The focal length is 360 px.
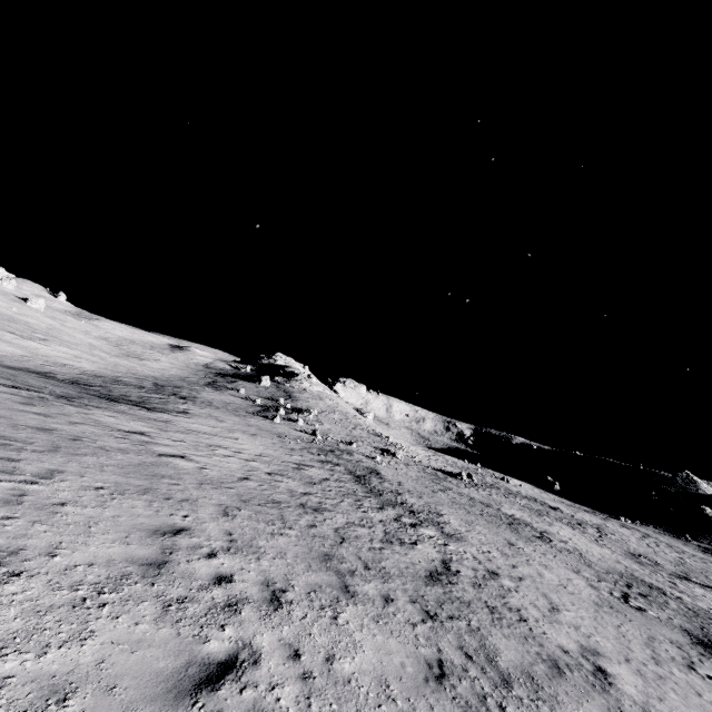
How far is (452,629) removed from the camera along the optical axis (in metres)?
8.20

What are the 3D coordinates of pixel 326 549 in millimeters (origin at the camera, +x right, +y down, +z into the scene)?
(-857, 5612, 10352)

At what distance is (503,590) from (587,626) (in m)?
2.75

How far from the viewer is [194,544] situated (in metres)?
7.41

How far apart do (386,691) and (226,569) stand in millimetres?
3514

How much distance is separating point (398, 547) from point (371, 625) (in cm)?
669

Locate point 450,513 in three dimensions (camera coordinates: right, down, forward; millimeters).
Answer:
(6672, 11172, 25266)

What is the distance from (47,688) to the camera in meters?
3.32

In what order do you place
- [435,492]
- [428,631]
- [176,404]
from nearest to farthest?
[428,631]
[435,492]
[176,404]

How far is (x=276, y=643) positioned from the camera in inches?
208

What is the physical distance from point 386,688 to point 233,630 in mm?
2418

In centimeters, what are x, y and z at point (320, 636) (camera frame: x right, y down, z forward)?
(-58, 465, 590)

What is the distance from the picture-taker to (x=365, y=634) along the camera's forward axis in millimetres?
6520

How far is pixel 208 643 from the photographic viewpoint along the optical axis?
4730 mm

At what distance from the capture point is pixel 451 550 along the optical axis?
51.3ft

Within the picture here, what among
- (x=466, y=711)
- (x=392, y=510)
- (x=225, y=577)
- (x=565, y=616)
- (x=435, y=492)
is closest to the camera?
(x=466, y=711)

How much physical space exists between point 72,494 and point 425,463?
6052cm

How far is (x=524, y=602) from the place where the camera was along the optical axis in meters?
12.1

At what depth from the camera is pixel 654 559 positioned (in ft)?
130

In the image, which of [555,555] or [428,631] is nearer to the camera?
[428,631]

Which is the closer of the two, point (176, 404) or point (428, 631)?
point (428, 631)

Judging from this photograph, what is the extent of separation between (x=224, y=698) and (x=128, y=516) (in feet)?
16.0

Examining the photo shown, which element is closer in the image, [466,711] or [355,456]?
[466,711]
